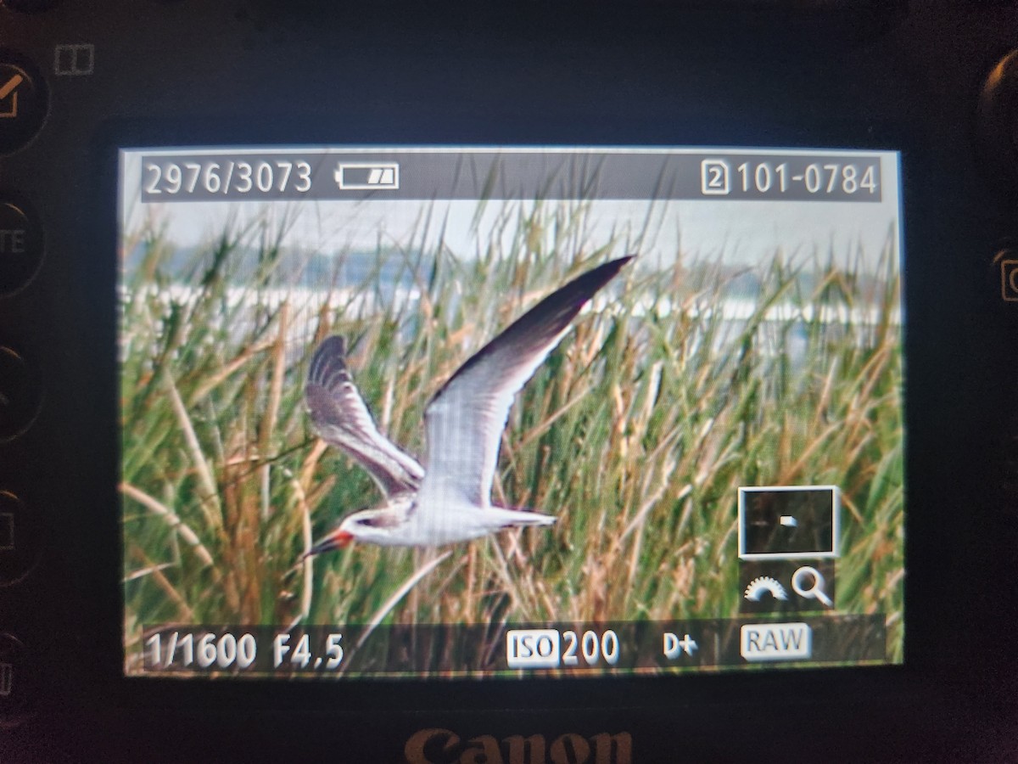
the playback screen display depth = 0.077 m
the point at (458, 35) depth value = 0.078 m
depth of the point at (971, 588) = 0.079 m
